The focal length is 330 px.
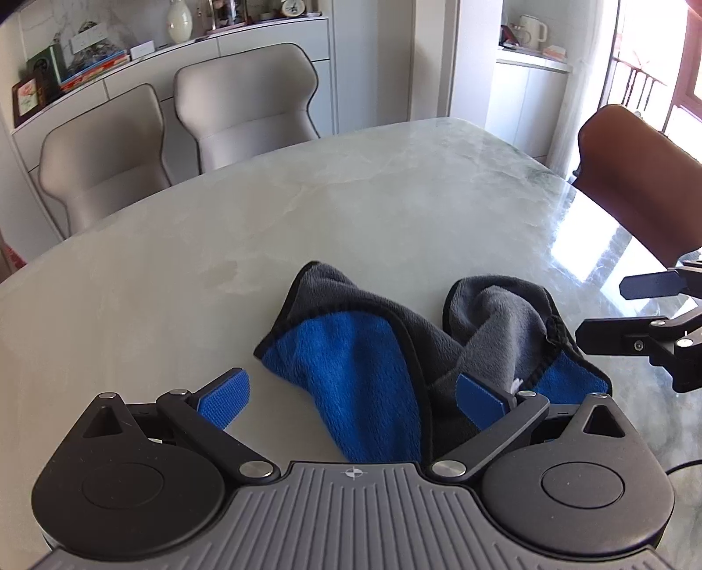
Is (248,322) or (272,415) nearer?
(272,415)

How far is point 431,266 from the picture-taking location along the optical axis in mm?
289

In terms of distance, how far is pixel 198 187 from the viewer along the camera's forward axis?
0.400 m

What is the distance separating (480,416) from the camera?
111 mm

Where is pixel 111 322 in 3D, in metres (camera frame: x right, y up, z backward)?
(-0.235, -0.025, -0.256)

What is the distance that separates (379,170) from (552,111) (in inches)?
81.92

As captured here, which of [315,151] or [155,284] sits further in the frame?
[315,151]

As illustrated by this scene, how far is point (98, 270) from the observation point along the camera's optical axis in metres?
0.304

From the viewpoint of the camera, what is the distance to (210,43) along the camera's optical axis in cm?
75.3

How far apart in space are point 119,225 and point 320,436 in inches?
15.08

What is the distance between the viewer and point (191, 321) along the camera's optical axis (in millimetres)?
257

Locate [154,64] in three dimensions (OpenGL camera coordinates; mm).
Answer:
(-634, 734, -705)

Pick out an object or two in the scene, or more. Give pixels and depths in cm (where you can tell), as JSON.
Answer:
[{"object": "pale marble table", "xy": [306, 210], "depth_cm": 34.8}, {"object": "white kettle", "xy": [532, 31]}, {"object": "crumpled blue-and-grey microfibre towel", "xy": [351, 350], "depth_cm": 23.5}]

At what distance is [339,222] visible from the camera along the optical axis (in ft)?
1.094

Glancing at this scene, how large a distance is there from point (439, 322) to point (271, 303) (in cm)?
13.6

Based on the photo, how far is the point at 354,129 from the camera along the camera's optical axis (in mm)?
1269

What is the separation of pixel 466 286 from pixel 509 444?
0.216 metres

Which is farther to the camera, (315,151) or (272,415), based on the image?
(315,151)
